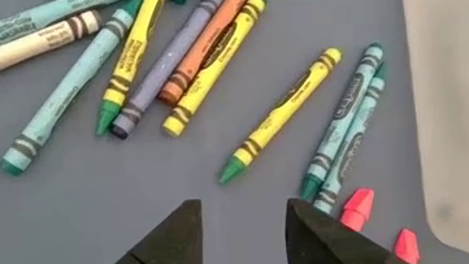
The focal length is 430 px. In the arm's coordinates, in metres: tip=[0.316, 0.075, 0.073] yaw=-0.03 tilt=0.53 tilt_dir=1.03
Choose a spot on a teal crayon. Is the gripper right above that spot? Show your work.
Teal crayon: pixel (27, 146)
Going straight down, the gripper lands at: (180, 210)
Gap right in the picture ≈ -0.063 m
Gap up in the picture ≈ 0.025 m
Picture right, in the arm's axes = (cos(yaw), sin(yaw)) = (cos(-0.03), sin(-0.03)) = (1.000, -0.030)
Picture up, in the arm's axes = (-sin(yaw), cos(yaw)) = (0.030, 1.000)
Move = gap right × picture right + gap up × picture up = -0.063 × (1.000, -0.030) + 0.025 × (0.030, 1.000) = (-0.062, 0.027) m
Target = tip + move = (0.316, 0.075) + (-0.062, 0.027) = (0.254, 0.102) m
Distance to move = √((-0.062)² + 0.027²) = 0.068 m
Lined up (within 0.02 m)? 0.068 ≥ 0.02, so no
